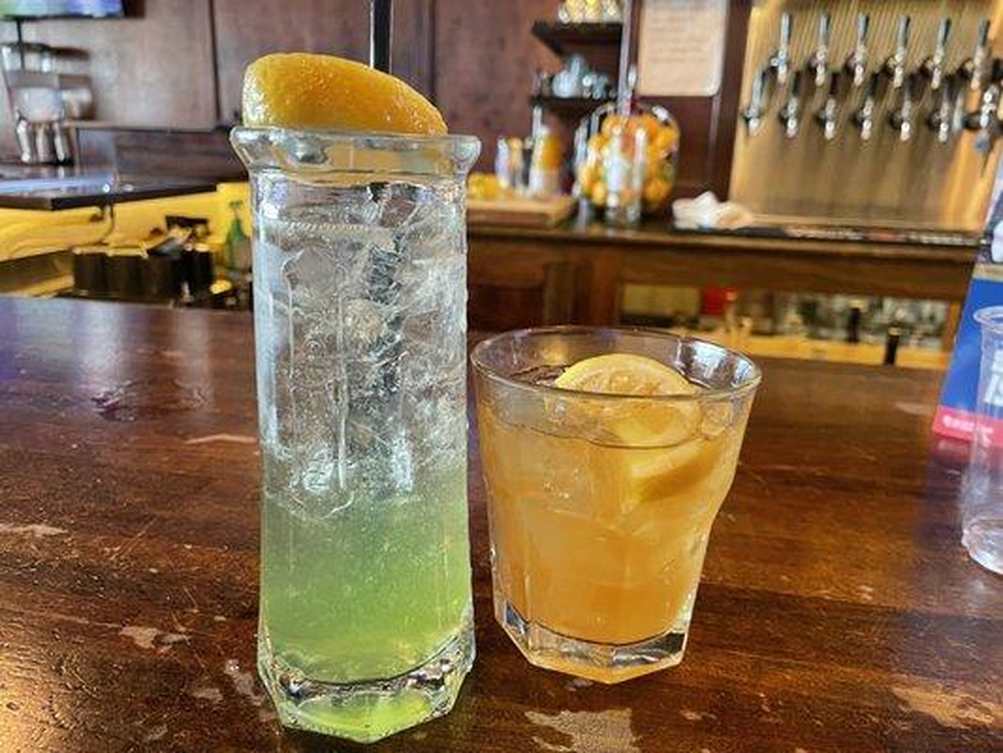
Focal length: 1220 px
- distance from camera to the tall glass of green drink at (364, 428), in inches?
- The tall glass of green drink at (364, 428) sits about 13.6 in away.
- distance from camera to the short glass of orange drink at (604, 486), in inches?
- The short glass of orange drink at (604, 486) sits about 14.2 in away.
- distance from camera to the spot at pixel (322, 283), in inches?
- The spot at pixel (322, 283) sits about 13.4 in away.
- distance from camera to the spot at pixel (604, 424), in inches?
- The spot at pixel (604, 424) sits about 14.0 in away.
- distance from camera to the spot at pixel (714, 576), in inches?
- The spot at pixel (714, 576) sits about 15.6 in away.
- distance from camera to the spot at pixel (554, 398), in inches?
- The spot at pixel (554, 398) sits about 14.0 in away.
